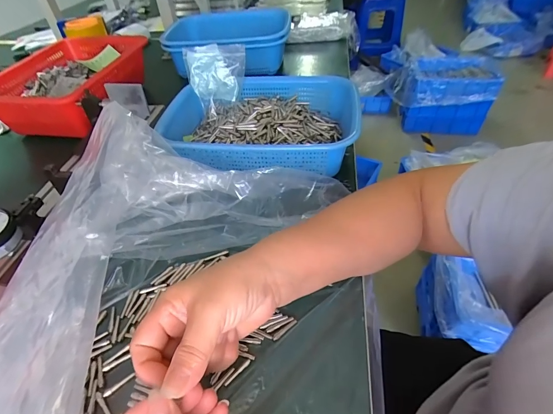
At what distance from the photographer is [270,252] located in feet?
0.86

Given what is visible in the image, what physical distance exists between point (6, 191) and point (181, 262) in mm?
527

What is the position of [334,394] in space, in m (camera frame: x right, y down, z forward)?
(0.048, 0.159, 0.267)

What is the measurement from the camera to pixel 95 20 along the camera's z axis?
820mm

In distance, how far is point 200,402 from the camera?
20.6 centimetres

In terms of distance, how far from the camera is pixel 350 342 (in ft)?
0.97

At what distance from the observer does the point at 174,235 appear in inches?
13.88

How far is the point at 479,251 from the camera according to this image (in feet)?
0.98

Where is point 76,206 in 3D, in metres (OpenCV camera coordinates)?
(-0.141, 0.000, 0.213)

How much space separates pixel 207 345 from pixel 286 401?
100 mm

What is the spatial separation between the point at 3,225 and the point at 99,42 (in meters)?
0.61

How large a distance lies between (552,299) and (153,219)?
363mm

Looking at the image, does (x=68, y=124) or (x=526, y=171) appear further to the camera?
(x=68, y=124)

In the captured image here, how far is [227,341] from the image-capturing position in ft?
0.83

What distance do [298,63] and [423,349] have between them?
651 mm

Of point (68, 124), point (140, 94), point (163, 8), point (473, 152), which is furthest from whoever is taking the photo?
point (473, 152)

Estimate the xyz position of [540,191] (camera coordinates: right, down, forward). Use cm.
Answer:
(19.6, -1.1, 25.1)

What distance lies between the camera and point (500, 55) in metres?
2.26

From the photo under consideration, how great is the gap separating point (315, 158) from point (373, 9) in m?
2.21

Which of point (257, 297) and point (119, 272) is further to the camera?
point (119, 272)

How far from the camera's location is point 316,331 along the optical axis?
301mm

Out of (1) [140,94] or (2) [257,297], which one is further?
(1) [140,94]

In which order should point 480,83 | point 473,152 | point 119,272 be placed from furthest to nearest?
point 480,83, point 473,152, point 119,272
